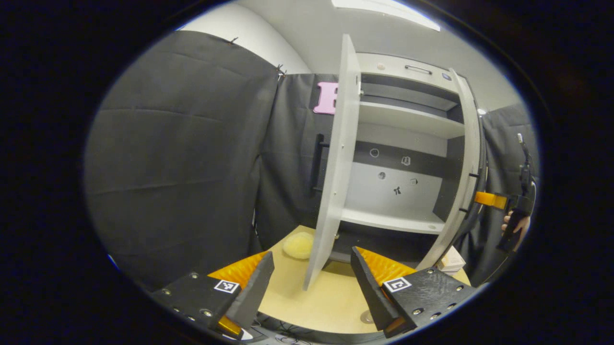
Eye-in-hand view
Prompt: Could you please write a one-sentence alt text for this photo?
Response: A fisheye view past two gripper fingers shows furniture with an open door standing against dark fabric.

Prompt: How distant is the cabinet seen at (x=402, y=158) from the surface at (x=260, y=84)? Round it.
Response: 110 cm

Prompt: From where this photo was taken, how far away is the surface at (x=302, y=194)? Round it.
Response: 105 cm

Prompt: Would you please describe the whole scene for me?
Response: This is a round, wide-angle view with black around the edges, and two dark gripper fingers with orange parts reach in from the bottom. Ahead of them, a pale cabinet with shelves stands with its door open above a light wooden surface, where a round yellow item rests. Dark fabric hangs around the area, and a pink object can be seen behind the door.

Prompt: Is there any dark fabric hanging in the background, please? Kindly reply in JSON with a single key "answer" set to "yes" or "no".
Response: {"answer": "yes"}

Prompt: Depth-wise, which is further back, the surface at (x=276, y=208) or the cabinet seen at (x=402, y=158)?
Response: The surface at (x=276, y=208)

